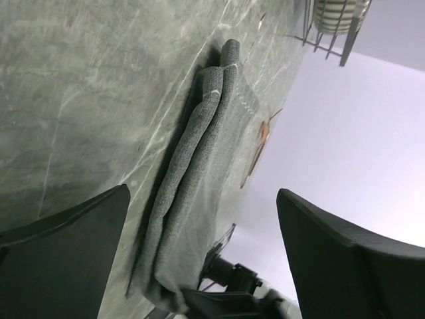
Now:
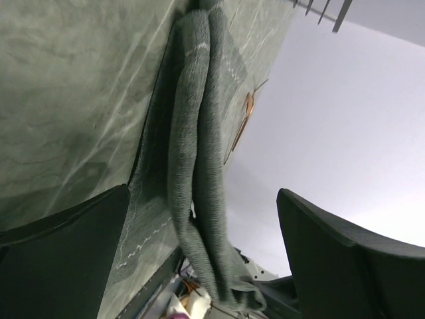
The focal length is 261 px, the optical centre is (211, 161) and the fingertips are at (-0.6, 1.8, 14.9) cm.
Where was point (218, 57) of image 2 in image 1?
[226, 101]
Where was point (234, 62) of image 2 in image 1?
[247, 97]
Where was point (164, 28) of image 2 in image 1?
[189, 77]
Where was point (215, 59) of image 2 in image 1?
[223, 102]
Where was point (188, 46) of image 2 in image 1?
[205, 90]
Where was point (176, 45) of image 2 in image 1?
[198, 88]
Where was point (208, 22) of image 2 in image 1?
[222, 75]
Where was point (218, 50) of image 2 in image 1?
[226, 96]
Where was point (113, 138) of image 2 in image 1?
[149, 158]
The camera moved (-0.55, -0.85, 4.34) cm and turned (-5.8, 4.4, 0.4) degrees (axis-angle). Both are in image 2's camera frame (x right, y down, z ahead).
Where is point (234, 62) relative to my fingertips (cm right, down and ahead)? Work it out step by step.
Match in image 1: (247, 97)
Lens distortion: small
Without the rotation = (247, 97) rotated by (5.8, -4.4, -0.4) degrees = (227, 69)
Parallax in x = 227 - 234 = -7 px, too small to triangulate
Estimated depth ~ 31.1 cm
Right of the camera = (x - centre x) * depth / focal length = (234 - 211) * 31.1 / 261 = 2.7 cm
Down from the camera = (y - centre y) * depth / focal length = (62 - 161) * 31.1 / 261 = -11.8 cm
Offset = (right, down, depth) - fingertips = (2.7, -11.8, 31.1) - (-0.6, 1.8, 14.9) = (3.3, -13.6, 16.2) cm
Is that point where the fingertips would close? no
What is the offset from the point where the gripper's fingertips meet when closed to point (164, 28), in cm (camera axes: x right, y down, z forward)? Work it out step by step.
Match in image 1: (189, 77)
Lens distortion: small
Without the rotation = (189, 77) rotated by (5.8, -4.4, -0.4) degrees = (167, 46)
Parallax in y = 46 - 28 = 18 px
Pixels from centre = 46 - 161 = -115 px
Depth = (focal length * move down - pixels from centre * move ahead) / parallax = (261 * (-0.85) - (-115) * 4.34) / 18 = (-221.85 - (-499.1)) / 18 = 277.25 / 18 = 15.4 cm
Right of the camera = (x - centre x) * depth / focal length = (164 - 211) * 15.4 / 261 = -2.8 cm
Down from the camera = (y - centre y) * depth / focal length = (28 - 161) * 15.4 / 261 = -7.8 cm
Offset = (right, down, depth) - fingertips = (-2.8, -7.8, 15.4) - (-0.6, 1.8, 14.9) = (-2.2, -9.6, 0.5) cm
Is that point where the fingertips would close? no
